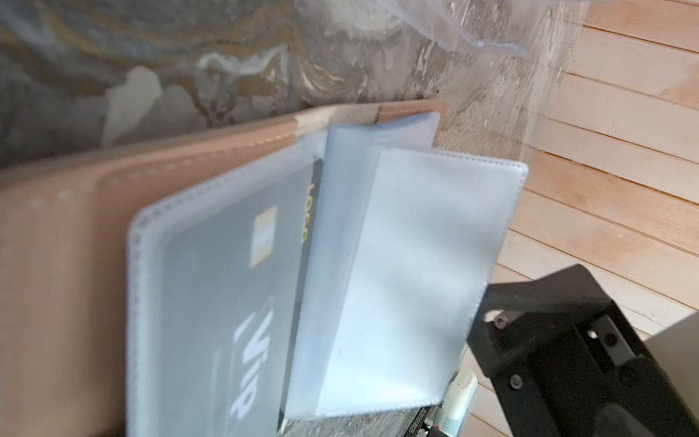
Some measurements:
> How far off is the spot at pixel x=424, y=314 from whoever took this picture in meters?
around 0.139 meters
> Compare the depth of the spot at pixel x=239, y=135 and the spot at pixel x=666, y=160; which is closer to the camera?
the spot at pixel x=239, y=135
> distance from camera to the spot at pixel x=331, y=100 in meters?
around 0.112 meters
> Tell me the distance between the camera and the spot at pixel x=249, y=376. (Unit: meters)
around 0.110 meters
> Which is more close to camera, the spot at pixel x=382, y=65 or the spot at pixel x=130, y=339?
the spot at pixel x=130, y=339
> How far off is the spot at pixel x=239, y=135 from the spot at pixel x=382, y=65 in meters?
around 0.059 meters
